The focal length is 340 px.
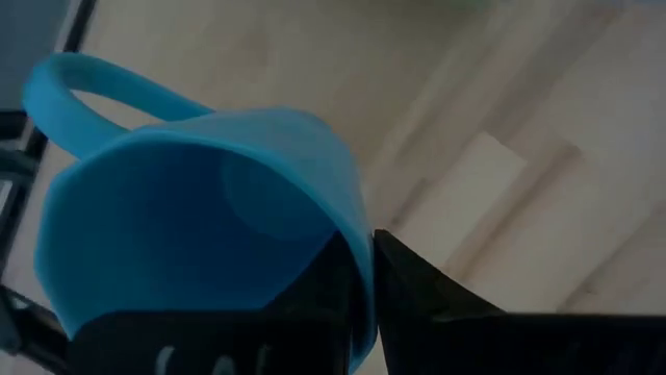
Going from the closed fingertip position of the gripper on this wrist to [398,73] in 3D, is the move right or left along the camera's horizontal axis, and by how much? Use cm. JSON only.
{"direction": "right", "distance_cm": 3.2}

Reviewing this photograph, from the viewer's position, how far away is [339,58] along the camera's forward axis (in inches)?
8.21

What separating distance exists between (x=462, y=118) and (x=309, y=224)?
0.438 feet

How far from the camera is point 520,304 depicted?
26.2 cm

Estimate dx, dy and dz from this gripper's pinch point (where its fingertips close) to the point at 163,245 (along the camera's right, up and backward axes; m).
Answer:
(-0.076, -0.002, -0.020)

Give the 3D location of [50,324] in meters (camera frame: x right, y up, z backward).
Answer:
(-0.237, -0.111, -0.277)

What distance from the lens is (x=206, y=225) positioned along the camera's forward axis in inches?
5.99

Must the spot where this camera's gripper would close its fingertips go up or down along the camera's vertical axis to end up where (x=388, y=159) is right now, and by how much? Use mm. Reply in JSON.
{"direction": "up", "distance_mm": 41}

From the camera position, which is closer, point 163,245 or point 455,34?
point 163,245

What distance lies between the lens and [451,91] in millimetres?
227

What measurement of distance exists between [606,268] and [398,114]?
0.19 meters

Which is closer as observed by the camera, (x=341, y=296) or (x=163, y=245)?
(x=341, y=296)

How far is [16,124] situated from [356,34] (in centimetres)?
25.0

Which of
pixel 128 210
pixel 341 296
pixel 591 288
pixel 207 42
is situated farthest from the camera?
pixel 591 288

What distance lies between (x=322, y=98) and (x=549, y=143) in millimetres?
159

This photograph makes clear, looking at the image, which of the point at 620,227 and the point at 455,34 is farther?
the point at 620,227

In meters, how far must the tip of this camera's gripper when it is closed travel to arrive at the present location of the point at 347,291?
0.04

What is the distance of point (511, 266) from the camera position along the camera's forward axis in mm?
254

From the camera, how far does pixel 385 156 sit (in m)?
0.24

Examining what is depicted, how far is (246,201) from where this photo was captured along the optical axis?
0.17 m

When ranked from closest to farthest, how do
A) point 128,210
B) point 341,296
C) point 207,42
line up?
point 341,296 → point 128,210 → point 207,42

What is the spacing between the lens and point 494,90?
224 mm

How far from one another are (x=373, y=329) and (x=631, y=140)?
24.6cm

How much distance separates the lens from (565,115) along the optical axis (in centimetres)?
22.4

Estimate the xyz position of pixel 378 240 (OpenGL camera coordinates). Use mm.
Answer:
(12, -14, -96)

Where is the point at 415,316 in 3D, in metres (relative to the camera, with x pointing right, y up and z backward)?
(0.015, -0.024, -0.064)
